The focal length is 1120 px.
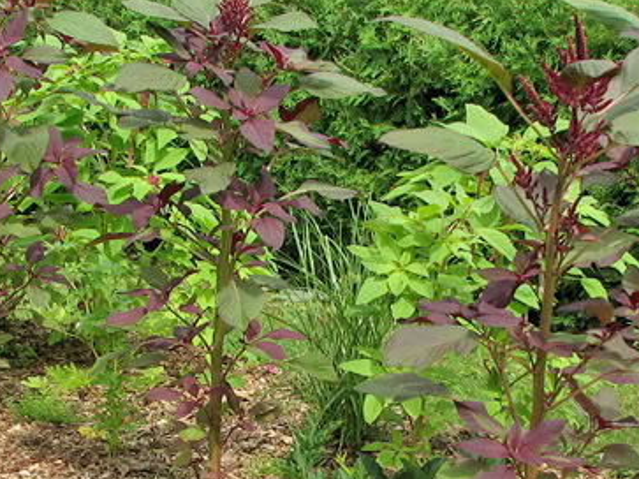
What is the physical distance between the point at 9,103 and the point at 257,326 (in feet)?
4.46

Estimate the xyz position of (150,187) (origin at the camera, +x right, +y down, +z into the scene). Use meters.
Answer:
(-0.56, -0.17, 3.83)

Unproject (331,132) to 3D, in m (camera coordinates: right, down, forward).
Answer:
(0.08, -0.61, 6.53)

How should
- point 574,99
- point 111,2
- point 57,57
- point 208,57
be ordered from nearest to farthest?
point 574,99, point 208,57, point 57,57, point 111,2

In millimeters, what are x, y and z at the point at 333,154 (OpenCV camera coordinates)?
(85, -475, 6364)

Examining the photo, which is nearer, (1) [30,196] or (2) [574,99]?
(2) [574,99]

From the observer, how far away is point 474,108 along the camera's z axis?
2963 mm

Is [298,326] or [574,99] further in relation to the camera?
[298,326]

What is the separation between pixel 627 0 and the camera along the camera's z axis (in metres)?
5.97

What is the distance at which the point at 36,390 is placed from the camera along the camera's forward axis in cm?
432

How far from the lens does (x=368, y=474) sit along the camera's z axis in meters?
2.70

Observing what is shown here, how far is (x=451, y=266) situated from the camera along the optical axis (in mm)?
3281

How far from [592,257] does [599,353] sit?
181 mm

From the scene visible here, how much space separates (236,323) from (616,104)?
4.34 feet

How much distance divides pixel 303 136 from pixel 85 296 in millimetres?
1709

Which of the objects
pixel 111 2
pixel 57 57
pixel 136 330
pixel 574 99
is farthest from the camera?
pixel 111 2

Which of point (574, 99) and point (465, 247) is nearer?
point (574, 99)

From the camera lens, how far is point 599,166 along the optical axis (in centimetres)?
215

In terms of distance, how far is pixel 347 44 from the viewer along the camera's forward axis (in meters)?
6.65

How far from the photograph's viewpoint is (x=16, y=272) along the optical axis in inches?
155

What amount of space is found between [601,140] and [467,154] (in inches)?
13.8

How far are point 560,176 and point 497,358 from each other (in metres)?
0.42

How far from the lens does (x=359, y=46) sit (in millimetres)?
6537
